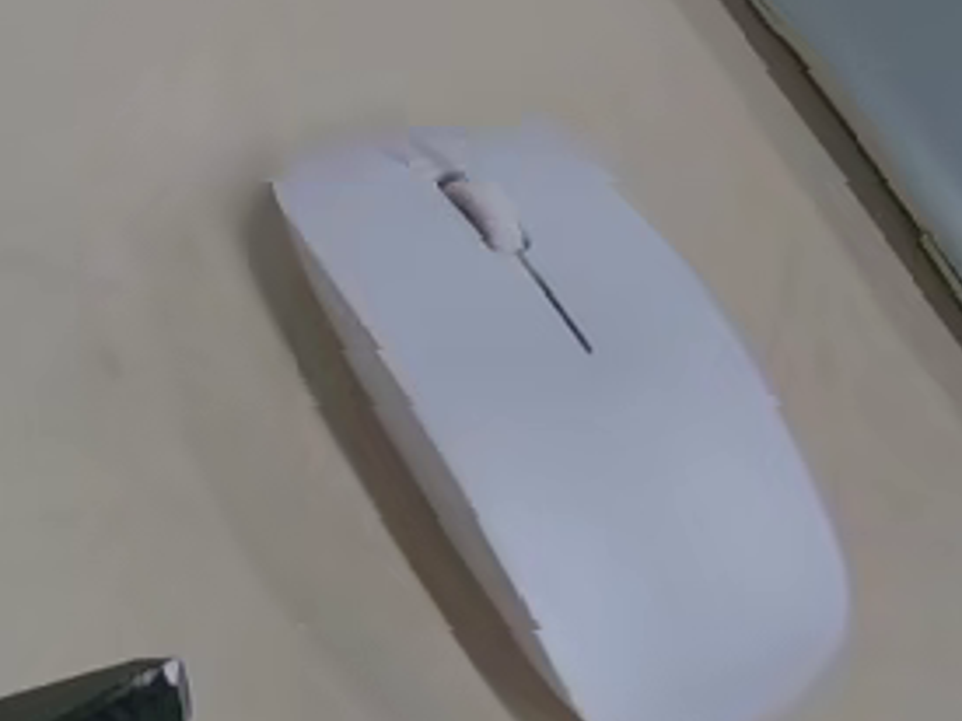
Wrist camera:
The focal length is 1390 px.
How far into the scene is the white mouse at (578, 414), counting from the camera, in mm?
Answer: 200 mm
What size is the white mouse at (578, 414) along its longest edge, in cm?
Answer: 10.6 cm
